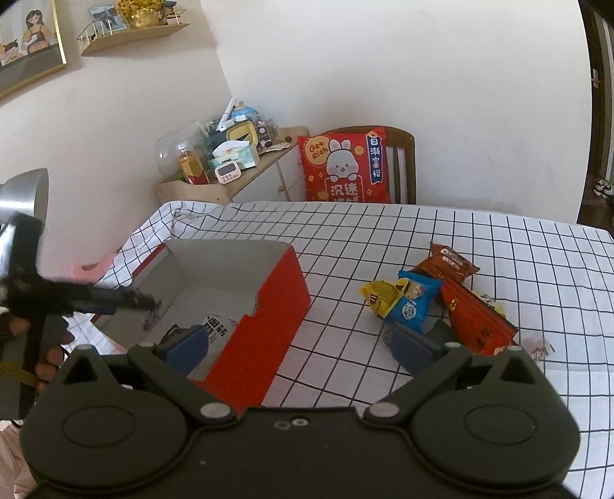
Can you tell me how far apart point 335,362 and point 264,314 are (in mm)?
109

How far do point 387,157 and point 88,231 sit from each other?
1.11 m

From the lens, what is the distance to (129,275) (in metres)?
0.62

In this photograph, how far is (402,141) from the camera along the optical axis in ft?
3.15

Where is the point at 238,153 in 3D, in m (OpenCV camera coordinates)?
(-0.217, -0.370, 0.908)

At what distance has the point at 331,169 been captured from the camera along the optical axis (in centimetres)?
107.4

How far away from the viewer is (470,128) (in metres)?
0.87

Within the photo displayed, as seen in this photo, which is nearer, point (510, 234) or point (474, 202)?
point (510, 234)

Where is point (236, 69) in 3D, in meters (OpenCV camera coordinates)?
(-0.304, -0.897, 1.083)

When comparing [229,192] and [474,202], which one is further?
[474,202]

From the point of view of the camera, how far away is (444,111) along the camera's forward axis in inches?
34.47

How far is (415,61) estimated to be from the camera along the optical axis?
79.8 centimetres

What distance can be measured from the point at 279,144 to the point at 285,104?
0.23m

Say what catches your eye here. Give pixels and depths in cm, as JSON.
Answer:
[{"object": "blue packet", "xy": [413, 305], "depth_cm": 32.9}, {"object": "long red packet", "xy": [474, 319], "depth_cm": 25.4}, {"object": "red cushion", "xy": [345, 169], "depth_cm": 105.4}, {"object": "red box", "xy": [265, 319], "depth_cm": 32.2}, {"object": "yellow packet", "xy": [382, 296], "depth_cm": 34.3}]

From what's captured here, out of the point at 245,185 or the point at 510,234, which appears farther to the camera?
the point at 245,185

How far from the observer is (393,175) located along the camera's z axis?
108.7 centimetres

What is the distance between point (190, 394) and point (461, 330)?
0.30m

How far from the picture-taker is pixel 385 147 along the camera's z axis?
3.333 feet
